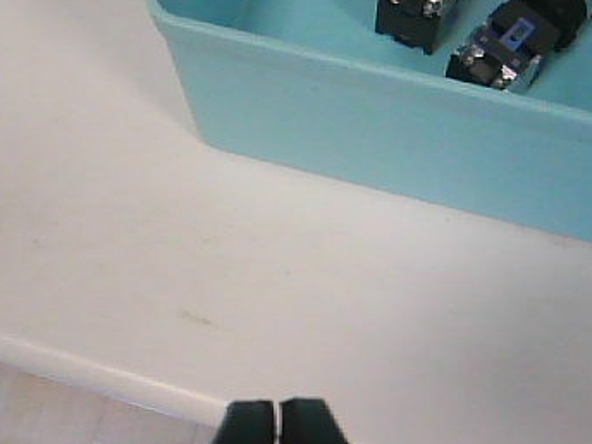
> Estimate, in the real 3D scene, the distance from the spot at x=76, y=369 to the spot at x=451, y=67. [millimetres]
About 204 millimeters.
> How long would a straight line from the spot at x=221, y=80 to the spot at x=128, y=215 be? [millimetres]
About 85 millimeters.
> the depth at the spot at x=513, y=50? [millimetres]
About 362 millimeters.
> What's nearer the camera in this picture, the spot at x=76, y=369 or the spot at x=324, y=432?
The spot at x=324, y=432.
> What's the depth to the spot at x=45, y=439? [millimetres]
About 993 millimeters.
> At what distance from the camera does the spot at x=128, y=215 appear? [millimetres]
About 368 millimeters.
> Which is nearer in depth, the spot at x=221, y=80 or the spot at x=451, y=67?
The spot at x=221, y=80.
